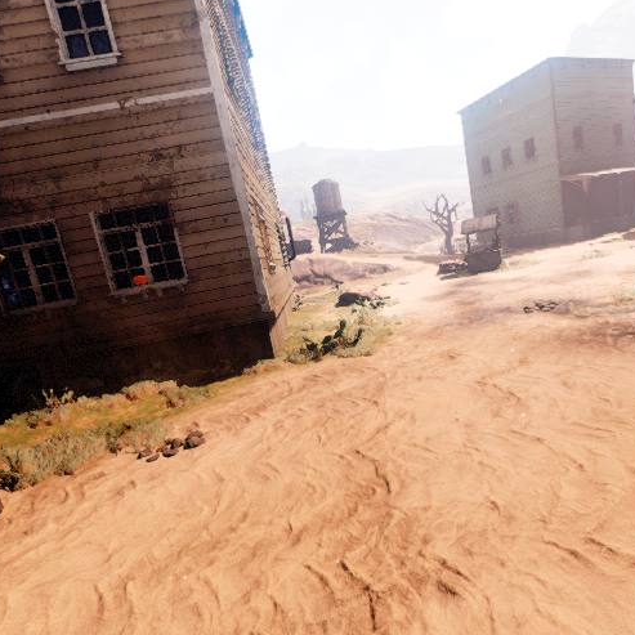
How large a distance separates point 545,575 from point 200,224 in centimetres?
724

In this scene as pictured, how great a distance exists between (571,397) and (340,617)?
314cm

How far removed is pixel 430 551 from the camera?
2336mm

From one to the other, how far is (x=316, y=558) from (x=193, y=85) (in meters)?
7.67

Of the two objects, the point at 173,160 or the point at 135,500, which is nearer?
the point at 135,500

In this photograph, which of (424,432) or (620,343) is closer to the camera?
(424,432)

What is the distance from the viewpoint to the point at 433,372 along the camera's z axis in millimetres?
5569

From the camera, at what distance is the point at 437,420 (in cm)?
409

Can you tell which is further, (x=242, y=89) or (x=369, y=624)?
(x=242, y=89)

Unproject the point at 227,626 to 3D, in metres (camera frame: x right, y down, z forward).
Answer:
(-0.47, 1.63, 2.17)

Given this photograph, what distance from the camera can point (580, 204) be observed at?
26204 millimetres

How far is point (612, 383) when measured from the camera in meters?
4.08

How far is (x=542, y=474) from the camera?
9.39 ft

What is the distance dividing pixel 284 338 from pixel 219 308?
302cm

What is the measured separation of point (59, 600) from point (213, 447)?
2.02 m

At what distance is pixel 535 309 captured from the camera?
815cm

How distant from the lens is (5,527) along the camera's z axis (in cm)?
382

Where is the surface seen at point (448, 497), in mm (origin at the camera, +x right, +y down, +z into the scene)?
(933, 1275, 2826)

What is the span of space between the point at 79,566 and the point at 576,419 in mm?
4106

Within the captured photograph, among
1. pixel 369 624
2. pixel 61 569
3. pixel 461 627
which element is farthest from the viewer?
pixel 61 569

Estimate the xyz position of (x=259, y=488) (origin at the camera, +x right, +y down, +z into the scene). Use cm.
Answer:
(-48, 147, 353)

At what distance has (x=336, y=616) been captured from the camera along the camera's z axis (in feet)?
6.89

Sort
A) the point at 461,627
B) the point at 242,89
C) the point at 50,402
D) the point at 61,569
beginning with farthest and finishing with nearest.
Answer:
the point at 242,89
the point at 50,402
the point at 61,569
the point at 461,627
